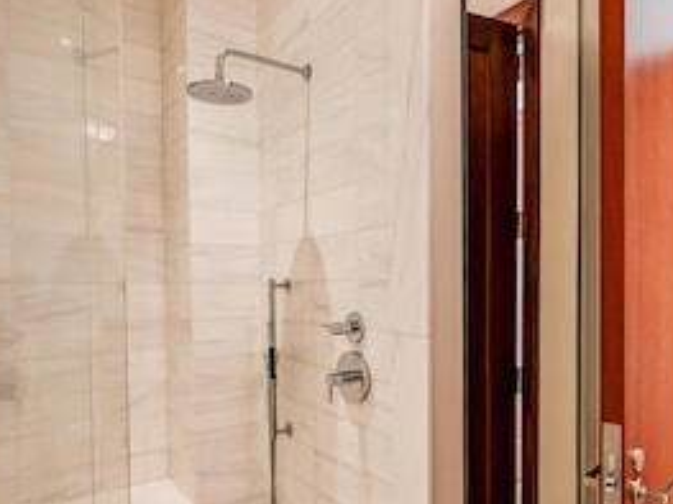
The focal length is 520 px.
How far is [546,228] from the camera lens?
1600 mm

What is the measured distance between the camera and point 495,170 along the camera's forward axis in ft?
5.11

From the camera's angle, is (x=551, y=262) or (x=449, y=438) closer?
(x=449, y=438)

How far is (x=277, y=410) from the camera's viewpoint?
2.05m

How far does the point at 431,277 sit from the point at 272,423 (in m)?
1.07

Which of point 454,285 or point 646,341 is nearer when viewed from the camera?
point 646,341

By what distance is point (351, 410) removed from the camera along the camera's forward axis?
157 cm

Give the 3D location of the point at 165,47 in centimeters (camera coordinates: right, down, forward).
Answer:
(-71, -85, 243)

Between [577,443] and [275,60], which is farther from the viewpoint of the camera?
[275,60]

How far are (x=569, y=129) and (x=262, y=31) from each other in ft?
4.20

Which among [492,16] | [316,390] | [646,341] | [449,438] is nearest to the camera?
[646,341]

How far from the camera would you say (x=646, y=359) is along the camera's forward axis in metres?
0.91

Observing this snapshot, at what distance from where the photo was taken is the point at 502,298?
155 centimetres

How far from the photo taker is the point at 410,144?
135 cm

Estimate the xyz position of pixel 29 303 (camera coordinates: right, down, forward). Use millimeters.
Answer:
(-487, 92, 885)

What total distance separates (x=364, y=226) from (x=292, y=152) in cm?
60

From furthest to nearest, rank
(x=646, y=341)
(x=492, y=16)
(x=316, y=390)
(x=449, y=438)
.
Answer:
(x=316, y=390)
(x=492, y=16)
(x=449, y=438)
(x=646, y=341)

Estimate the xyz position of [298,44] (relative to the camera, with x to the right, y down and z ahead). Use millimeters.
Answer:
(-119, -715, 1967)

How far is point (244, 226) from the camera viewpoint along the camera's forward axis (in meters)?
2.22

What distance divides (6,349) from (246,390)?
146 centimetres

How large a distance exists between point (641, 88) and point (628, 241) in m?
0.29

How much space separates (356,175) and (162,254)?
1202 millimetres

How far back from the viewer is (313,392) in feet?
6.05
